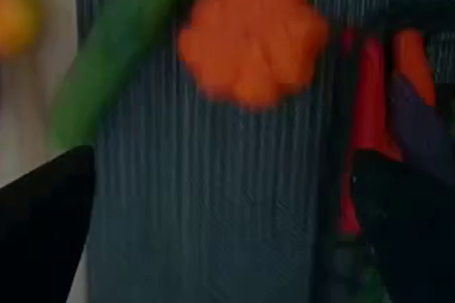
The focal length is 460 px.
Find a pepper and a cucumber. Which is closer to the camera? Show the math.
Pepper: pixel (255, 37), depth ≈ 23.3 cm
Cucumber: pixel (130, 26), depth ≈ 25.7 cm
Depths: 23.3 < 25.7
Answer: pepper
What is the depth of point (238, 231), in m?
0.317
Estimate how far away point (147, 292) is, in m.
0.331
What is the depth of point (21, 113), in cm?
30.6
